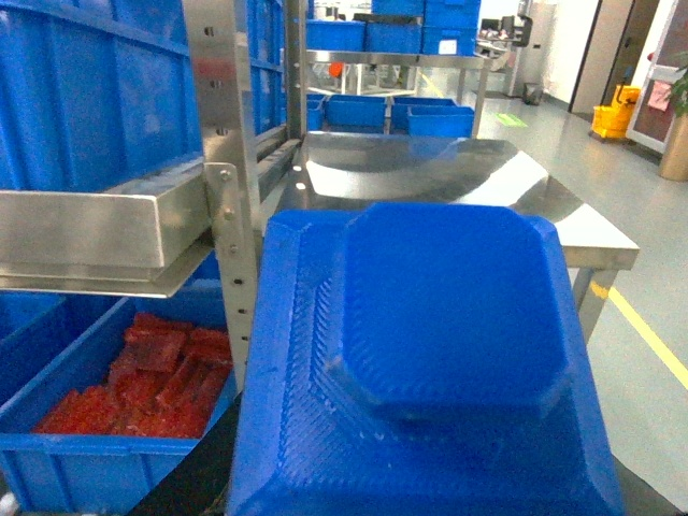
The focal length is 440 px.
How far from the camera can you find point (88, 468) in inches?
25.86

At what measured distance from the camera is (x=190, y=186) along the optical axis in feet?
1.530

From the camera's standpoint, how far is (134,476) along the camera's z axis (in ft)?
2.177

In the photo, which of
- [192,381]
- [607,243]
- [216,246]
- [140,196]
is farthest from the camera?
[192,381]

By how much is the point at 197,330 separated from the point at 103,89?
65.0cm

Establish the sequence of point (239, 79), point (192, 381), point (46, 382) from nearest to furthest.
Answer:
point (239, 79)
point (46, 382)
point (192, 381)

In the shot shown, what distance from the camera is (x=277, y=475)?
0.061 meters

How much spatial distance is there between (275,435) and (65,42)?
469 mm

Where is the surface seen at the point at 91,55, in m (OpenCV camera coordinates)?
(-0.259, -0.212, 0.428)

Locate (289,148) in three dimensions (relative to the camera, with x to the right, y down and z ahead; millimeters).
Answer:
(-143, -268, 966)

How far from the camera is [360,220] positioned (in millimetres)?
70

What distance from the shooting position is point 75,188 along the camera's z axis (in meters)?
0.413

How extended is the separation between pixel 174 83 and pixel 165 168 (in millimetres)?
177

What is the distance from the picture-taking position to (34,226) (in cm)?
39.1

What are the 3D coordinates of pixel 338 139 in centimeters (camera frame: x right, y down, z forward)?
(-4.1, -33.5, 111.7)

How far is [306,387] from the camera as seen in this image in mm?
67

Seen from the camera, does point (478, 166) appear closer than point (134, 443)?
No

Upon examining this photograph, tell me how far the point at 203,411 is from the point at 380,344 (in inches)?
33.86

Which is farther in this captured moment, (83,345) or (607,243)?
(83,345)

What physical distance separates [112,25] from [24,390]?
2.012ft

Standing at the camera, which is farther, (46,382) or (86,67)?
(46,382)

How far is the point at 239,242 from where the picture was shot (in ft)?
1.796

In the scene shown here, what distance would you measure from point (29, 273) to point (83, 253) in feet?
0.221
